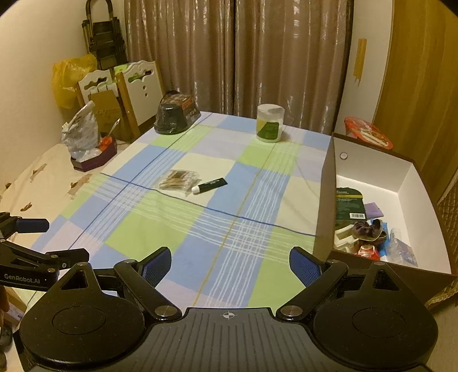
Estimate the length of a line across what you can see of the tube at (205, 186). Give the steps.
True size ~ 8.3 cm
Edge pixels: (191, 191), (225, 181)
Apparent size = sqrt((225 - 191)**2 + (191 - 181)**2) = 35 px
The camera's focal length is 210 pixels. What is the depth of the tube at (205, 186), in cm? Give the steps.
Depth = focal length * true size / apparent size = 210 * 8.3 / 35 = 49.8 cm
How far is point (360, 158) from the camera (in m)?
0.456
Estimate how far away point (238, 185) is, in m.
0.490
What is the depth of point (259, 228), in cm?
40.0
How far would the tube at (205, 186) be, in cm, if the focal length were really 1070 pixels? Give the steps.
Depth = focal length * true size / apparent size = 1070 * 8.3 / 35 = 253.7 cm
